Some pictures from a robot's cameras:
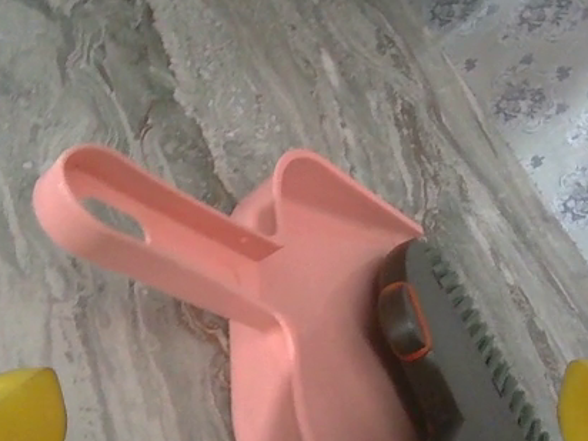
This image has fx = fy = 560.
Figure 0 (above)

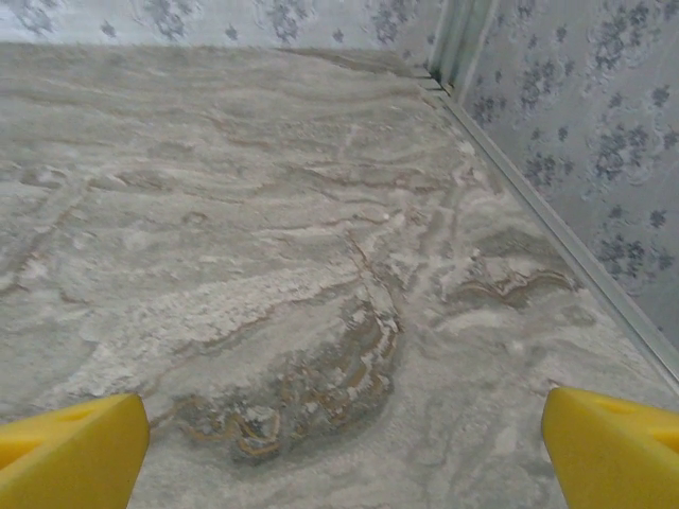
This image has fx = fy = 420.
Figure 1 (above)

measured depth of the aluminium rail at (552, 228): 0.320 metres
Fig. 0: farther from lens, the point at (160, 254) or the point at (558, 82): the point at (558, 82)
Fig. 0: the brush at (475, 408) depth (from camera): 0.220 metres
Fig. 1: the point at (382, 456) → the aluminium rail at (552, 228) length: 0.231 metres
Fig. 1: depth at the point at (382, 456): 0.176 metres
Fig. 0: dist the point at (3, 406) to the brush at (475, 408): 0.185 metres
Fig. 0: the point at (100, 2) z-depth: 0.231 metres
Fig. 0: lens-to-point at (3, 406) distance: 0.079 metres
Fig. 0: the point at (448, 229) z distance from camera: 0.358 metres
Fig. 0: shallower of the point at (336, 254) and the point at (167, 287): the point at (167, 287)
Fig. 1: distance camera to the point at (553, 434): 0.093 metres
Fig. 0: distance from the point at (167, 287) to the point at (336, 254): 0.124 metres
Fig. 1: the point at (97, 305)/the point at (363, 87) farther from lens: the point at (363, 87)
